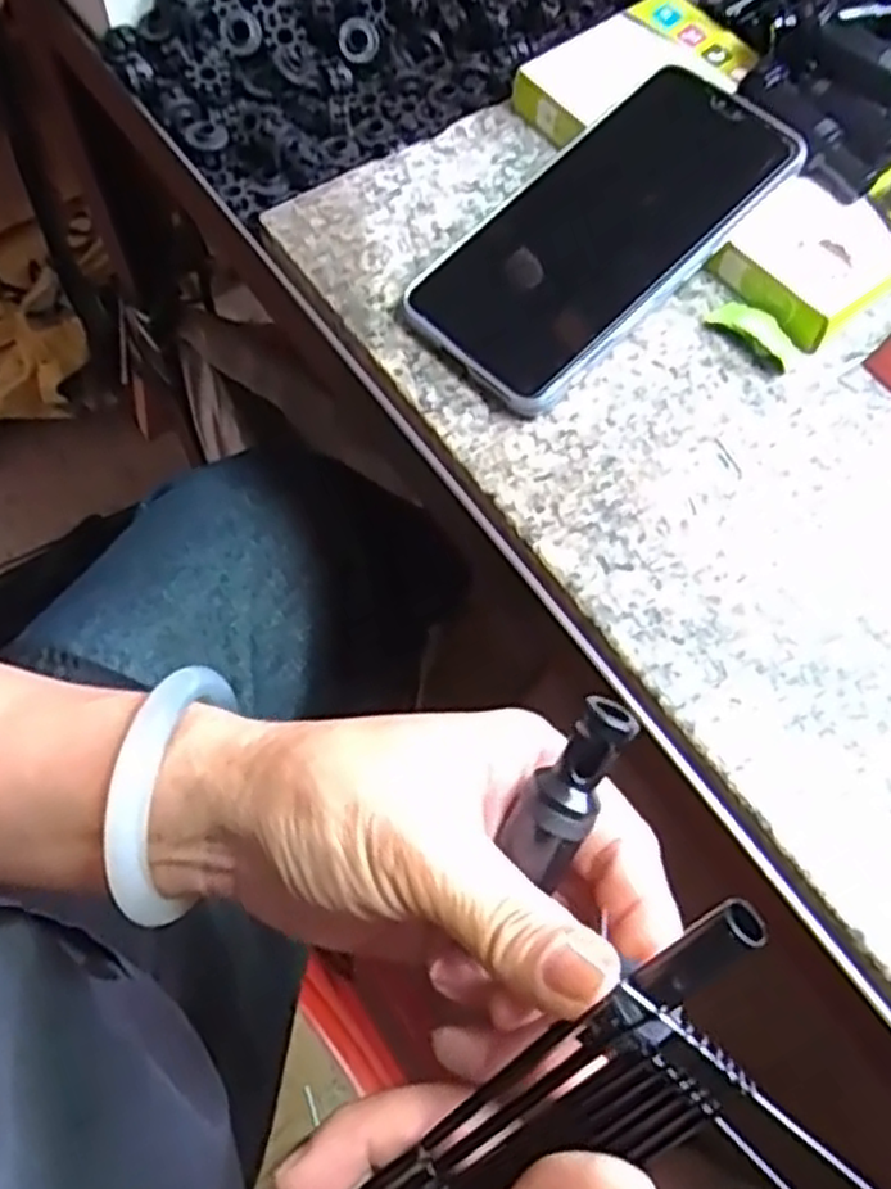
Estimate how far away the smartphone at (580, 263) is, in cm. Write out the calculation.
Opposite edges: (459, 364), (746, 100)
Physical size parallel to the image plane ≈ 15.1 cm
Size in the image = √((746 − 459)² + (364 − 100)²) = 390 px
Focal length ≈ 940 px
Depth = focal length × physical size / size in the image = 940 × 15.1 / 390 = 36.4 cm
